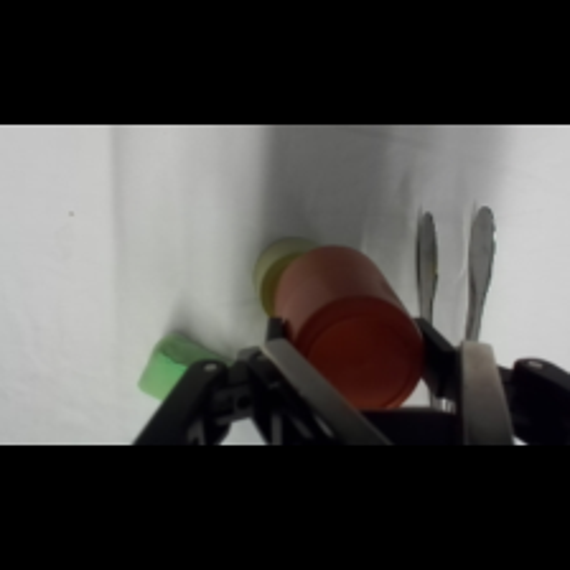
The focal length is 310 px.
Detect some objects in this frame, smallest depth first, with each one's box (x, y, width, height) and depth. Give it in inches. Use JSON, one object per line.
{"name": "yellow cup", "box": [254, 237, 64, 79], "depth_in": 9.3}
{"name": "green block", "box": [140, 333, 86, 69], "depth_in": 9.4}

